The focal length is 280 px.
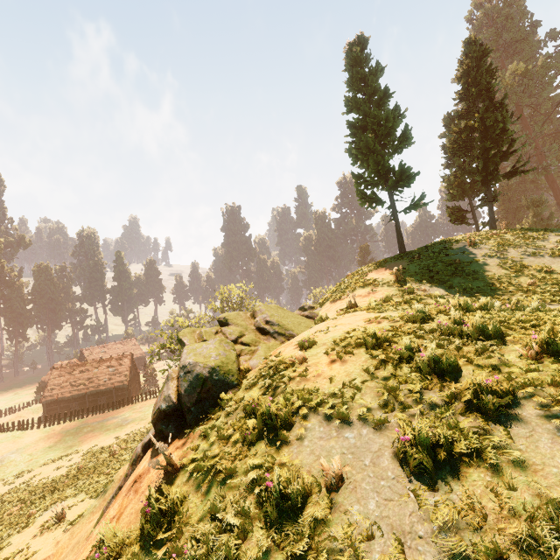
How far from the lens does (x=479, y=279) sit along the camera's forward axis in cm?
1339

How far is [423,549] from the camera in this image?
2.80 metres

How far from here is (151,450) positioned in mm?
7742

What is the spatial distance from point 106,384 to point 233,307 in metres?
24.5

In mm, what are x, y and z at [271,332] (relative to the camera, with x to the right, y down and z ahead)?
(-312, 1957, 10523)

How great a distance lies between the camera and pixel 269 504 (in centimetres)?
361

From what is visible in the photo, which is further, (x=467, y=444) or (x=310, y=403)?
(x=310, y=403)

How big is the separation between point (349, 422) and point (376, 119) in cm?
2067

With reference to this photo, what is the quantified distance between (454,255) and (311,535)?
16.7 metres

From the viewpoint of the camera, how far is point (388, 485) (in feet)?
11.3

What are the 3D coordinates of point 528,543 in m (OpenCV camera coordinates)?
(2.30, 2.43, 2.58)

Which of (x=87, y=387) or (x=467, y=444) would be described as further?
(x=87, y=387)

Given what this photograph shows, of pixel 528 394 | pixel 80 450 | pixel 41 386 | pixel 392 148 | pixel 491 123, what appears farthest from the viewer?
pixel 41 386

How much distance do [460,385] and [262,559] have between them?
367 centimetres

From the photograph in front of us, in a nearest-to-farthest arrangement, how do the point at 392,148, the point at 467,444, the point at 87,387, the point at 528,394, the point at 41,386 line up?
the point at 467,444, the point at 528,394, the point at 392,148, the point at 87,387, the point at 41,386

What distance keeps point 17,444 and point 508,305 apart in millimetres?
45334

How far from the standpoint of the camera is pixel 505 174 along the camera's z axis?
22.3 m

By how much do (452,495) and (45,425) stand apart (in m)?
46.6

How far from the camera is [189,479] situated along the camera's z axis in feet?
16.7

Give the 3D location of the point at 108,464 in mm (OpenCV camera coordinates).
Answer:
(-12310, 13187, 20047)

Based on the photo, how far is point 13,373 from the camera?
243 feet

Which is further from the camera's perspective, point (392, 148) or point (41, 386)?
point (41, 386)

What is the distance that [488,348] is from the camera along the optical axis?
5.13 meters
